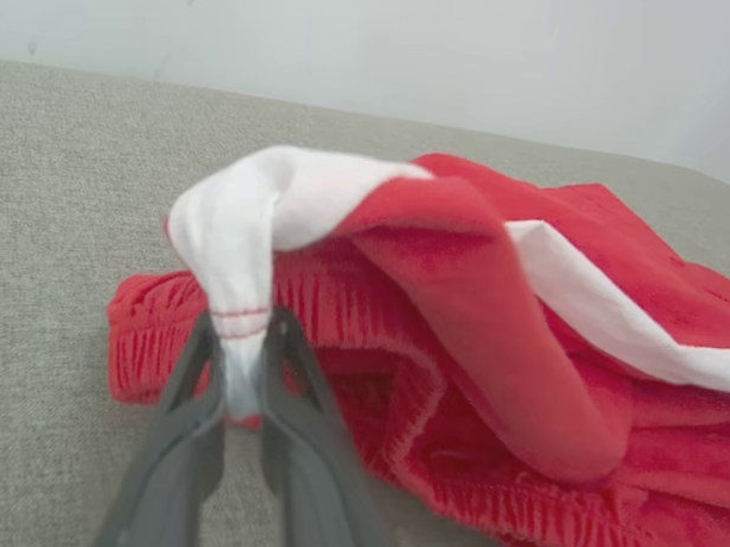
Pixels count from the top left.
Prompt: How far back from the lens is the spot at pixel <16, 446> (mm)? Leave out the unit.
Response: 121

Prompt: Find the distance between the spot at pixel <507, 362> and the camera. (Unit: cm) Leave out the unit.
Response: 11.5

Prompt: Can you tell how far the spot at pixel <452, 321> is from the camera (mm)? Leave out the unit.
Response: 108

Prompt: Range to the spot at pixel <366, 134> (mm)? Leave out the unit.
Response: 352

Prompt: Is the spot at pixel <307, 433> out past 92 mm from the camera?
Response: no

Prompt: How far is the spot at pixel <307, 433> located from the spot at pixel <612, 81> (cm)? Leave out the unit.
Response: 73.4

